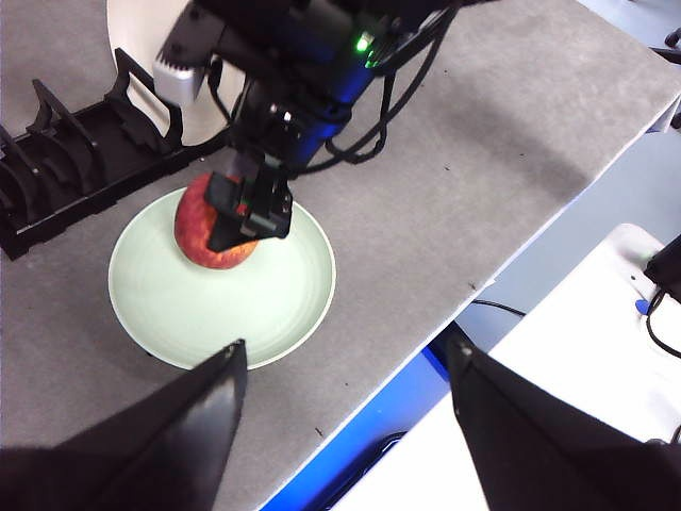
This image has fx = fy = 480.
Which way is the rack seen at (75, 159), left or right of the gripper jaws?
left

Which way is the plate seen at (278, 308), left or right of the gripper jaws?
left

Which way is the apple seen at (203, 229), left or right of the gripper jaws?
left

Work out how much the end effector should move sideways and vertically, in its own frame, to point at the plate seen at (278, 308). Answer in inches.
left 2.6 inches and down 5.2 inches

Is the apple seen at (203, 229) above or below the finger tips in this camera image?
above

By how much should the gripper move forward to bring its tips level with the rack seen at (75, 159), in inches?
14.2 inches

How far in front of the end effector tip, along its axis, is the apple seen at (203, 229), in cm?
27.6 centimetres

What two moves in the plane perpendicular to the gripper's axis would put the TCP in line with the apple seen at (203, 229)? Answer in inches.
left 4.8 inches and down 2.0 inches

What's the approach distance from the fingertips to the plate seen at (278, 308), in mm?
290 millimetres

